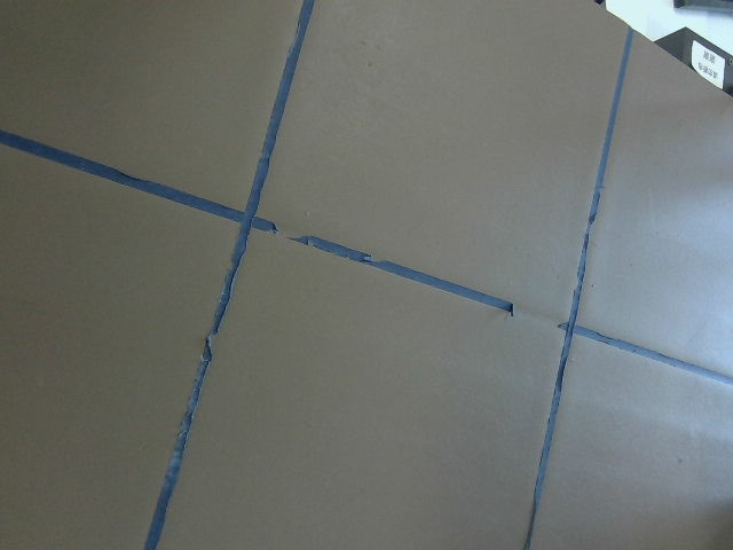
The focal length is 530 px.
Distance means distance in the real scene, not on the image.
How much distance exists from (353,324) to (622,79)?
0.48 m

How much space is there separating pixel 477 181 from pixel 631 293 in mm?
267

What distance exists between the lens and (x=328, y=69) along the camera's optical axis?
506 millimetres

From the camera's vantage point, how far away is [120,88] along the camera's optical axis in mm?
429

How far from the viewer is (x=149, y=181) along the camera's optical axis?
17.18 inches

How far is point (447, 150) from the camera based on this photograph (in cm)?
56.1

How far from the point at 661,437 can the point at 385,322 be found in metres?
0.43

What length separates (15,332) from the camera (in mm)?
394

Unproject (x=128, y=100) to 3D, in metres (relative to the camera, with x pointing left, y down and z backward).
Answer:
(0.193, -0.144, -0.432)

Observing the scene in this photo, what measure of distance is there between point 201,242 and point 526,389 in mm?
383

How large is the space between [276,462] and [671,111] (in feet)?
2.20

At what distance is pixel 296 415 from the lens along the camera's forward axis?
48.3 cm

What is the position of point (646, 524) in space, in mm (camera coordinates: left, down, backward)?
(-354, 312, -672)

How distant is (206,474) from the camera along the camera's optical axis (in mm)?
448

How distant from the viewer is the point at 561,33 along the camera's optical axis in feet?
2.08

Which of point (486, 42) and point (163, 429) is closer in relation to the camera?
point (163, 429)

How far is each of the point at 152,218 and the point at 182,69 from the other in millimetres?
130

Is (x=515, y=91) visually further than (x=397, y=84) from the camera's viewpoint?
Yes

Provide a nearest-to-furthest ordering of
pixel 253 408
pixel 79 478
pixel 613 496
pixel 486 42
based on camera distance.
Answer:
pixel 79 478 < pixel 253 408 < pixel 486 42 < pixel 613 496

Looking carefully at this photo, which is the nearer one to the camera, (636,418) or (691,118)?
(636,418)

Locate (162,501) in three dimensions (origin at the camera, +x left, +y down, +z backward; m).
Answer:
(0.167, 0.182, -0.433)

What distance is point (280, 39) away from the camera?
0.49 m

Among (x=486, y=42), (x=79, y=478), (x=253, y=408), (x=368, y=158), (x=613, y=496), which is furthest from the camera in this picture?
(x=613, y=496)
